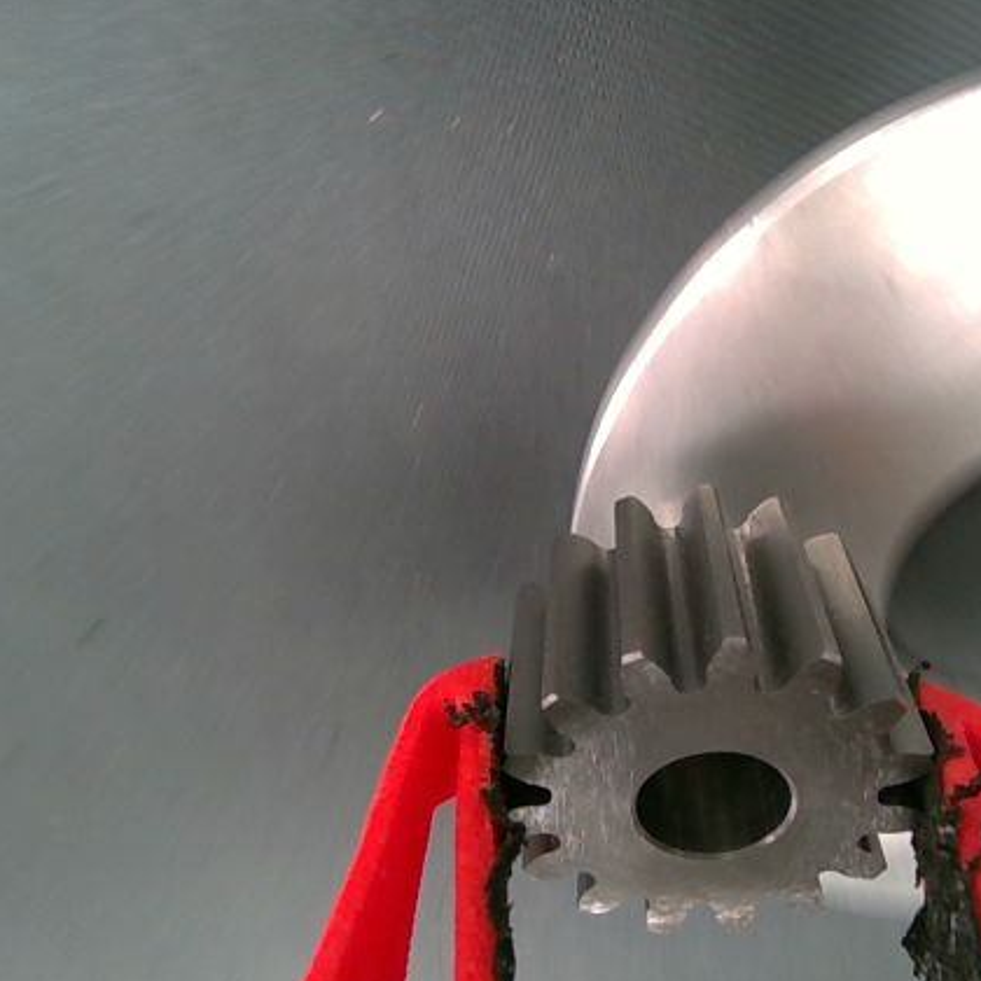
Would you mind estimating how wide the larger gear is? A rough figure will do.
Answer: 35 mm
Give me the range from the camera to the larger gear. A rough figure will do.
Answer: 78 mm
